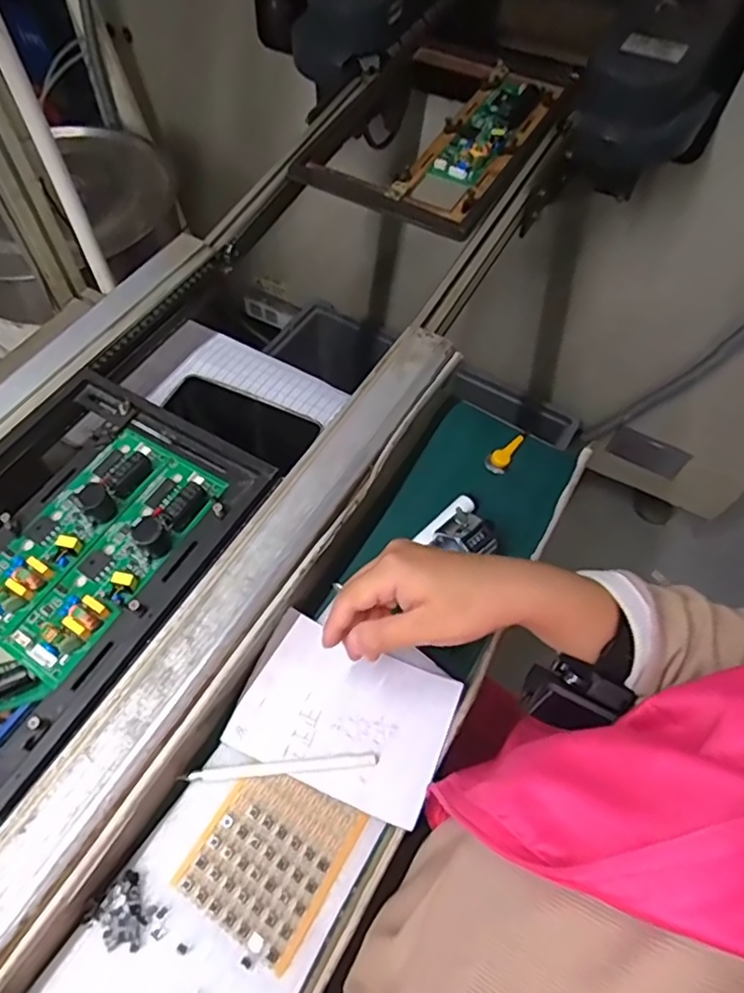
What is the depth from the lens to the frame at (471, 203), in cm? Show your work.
Edge pixels: (292, 178), (576, 80)
True size across the view ~ 35.4 cm
Apparent size = sqrt((576 - 292)**2 + (178 - 80)**2) = 300 px
Focal length ~ 610 px
Distance = focal length * true size / apparent size = 610 * 35.4 / 300 = 72.0 cm
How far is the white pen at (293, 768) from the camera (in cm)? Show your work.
Edge pixels: (184, 777), (379, 758)
True size across the view ~ 13.3 cm
Apparent size = sqrt((379 - 184)**2 + (777 - 758)**2) = 196 px
Distance = focal length * true size / apparent size = 610 * 13.3 / 196 = 41.4 cm
